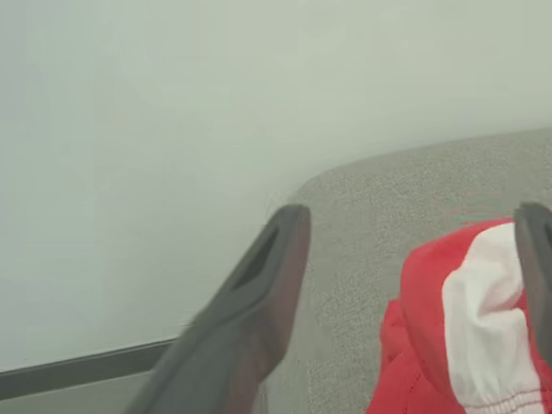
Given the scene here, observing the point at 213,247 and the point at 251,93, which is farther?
the point at 213,247

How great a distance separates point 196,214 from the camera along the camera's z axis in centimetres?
64.7

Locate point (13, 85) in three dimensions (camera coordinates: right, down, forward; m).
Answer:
(-0.233, -0.112, 0.552)

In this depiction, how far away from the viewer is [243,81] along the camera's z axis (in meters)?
0.540

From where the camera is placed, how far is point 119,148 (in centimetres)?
59.4

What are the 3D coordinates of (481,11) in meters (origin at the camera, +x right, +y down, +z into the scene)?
(0.198, -0.197, 0.477)

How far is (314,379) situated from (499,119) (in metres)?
0.383

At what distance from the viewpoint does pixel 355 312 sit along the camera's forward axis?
1.119ft

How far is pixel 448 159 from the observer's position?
0.441 meters

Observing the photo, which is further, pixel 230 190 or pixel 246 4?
pixel 230 190

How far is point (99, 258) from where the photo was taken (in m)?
0.690

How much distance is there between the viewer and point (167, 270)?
2.309 ft

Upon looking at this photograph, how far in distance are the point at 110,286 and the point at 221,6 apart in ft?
1.271

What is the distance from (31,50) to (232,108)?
175 millimetres

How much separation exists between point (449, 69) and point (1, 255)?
1.788 ft

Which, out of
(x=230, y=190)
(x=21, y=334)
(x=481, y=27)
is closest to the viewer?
(x=481, y=27)

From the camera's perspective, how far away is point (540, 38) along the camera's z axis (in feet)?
1.602

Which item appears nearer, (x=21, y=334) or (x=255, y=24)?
(x=255, y=24)

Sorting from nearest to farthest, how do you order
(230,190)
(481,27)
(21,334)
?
(481,27) < (230,190) < (21,334)

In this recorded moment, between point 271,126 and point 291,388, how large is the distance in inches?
12.28

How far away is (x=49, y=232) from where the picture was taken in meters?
0.665

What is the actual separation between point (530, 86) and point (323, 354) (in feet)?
1.273

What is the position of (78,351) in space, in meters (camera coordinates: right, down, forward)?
(-0.256, 0.194, 0.796)
